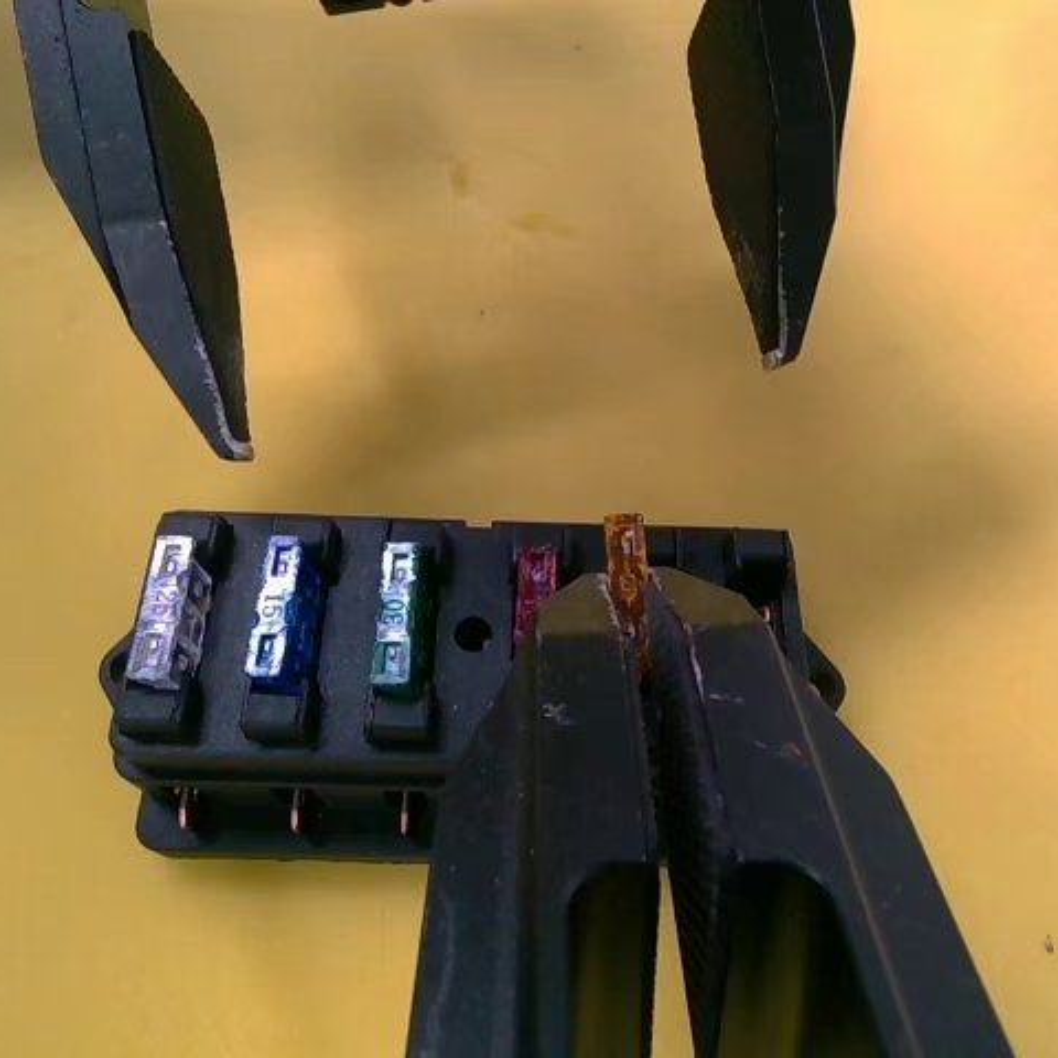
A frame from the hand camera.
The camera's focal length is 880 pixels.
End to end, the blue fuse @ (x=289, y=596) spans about 21 mm.
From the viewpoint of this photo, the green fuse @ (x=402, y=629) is 120 mm away.
